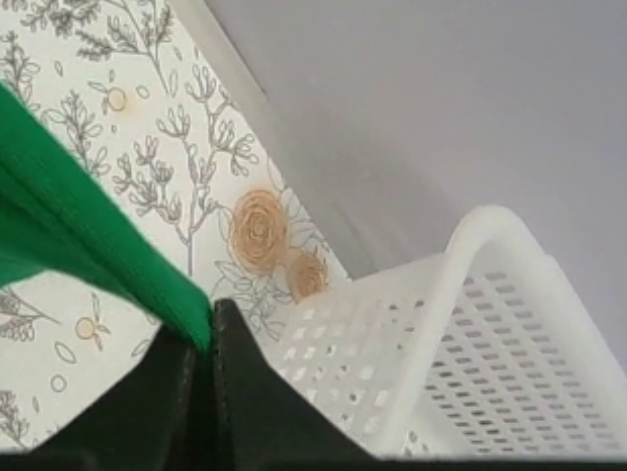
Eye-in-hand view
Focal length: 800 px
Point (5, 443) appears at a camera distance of 10.5 in.
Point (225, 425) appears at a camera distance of 3.5 in.
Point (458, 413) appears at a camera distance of 17.9 in.
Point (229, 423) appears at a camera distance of 3.5 in.
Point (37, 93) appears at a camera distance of 10.9 in.
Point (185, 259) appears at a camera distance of 13.1 in.
